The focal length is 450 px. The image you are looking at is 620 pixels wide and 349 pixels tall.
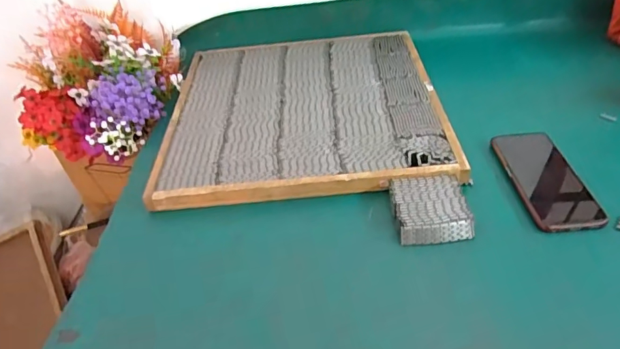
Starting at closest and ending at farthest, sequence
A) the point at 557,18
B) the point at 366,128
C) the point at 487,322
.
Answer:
the point at 487,322, the point at 366,128, the point at 557,18

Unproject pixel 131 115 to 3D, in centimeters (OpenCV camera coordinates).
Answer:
(-27.8, -9.2, 69.8)

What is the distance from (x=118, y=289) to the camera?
1.570 feet

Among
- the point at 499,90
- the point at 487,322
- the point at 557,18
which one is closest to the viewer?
the point at 487,322

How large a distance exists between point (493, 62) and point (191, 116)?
1.738 feet

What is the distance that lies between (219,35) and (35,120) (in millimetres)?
347

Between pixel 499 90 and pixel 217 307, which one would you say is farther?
pixel 499 90

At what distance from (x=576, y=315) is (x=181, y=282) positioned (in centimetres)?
40.7

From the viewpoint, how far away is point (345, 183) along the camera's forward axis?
0.540 m

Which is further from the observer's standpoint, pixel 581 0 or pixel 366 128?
pixel 581 0

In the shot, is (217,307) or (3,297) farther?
(3,297)

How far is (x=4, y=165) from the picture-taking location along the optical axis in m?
0.962

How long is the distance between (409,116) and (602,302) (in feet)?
1.032

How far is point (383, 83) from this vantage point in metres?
0.698

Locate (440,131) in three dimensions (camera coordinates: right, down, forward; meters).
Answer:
(0.172, -0.056, 0.592)

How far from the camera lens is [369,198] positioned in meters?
0.542

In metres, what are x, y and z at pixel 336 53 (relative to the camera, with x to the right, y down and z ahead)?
(0.047, -0.211, 0.783)

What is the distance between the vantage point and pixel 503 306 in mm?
456

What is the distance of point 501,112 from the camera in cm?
68.4

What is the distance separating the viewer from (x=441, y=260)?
48.5cm

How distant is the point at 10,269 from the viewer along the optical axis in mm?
818

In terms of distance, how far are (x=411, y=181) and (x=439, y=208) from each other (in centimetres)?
5.1

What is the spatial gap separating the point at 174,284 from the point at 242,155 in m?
0.187
